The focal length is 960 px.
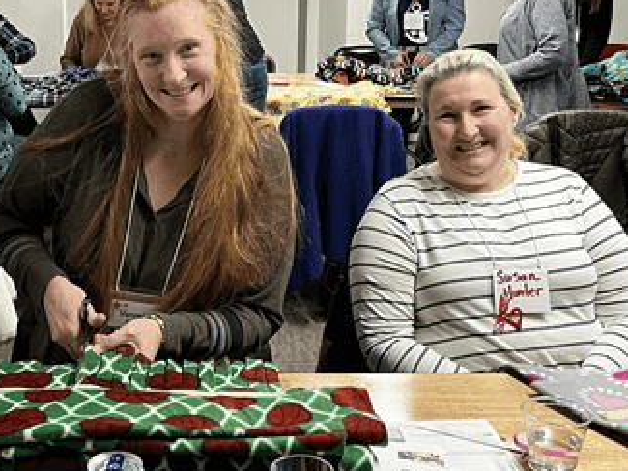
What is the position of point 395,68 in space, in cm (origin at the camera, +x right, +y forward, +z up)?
(46, 565, 97)

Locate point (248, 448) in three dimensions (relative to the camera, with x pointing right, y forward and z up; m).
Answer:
(-0.09, 1.26, -0.27)

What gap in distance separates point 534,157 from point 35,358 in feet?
6.78

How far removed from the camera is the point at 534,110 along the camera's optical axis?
16.3ft

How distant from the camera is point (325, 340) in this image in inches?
86.9

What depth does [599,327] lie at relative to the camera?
2157 mm

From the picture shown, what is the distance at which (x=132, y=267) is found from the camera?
6.25 feet

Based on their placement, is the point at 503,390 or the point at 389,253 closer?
the point at 503,390

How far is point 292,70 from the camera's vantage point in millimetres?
9808

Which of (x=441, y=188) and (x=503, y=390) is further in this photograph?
(x=441, y=188)

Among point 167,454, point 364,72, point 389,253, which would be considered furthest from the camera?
point 364,72

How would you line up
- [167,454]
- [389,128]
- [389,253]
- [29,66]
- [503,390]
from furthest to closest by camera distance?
1. [29,66]
2. [389,128]
3. [389,253]
4. [503,390]
5. [167,454]

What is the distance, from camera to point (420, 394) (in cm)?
161

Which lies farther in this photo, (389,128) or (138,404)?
(389,128)

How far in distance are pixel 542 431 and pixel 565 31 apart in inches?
144

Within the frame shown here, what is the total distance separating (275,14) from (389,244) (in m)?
8.04

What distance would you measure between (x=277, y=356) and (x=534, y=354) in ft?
6.29

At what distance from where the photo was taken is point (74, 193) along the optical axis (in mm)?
1944

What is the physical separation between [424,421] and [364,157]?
2338 mm

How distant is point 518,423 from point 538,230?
0.68m

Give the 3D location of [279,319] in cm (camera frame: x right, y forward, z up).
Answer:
(-7, 192, -16)

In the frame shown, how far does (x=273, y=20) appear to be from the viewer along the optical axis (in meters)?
9.76

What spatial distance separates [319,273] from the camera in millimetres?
3794
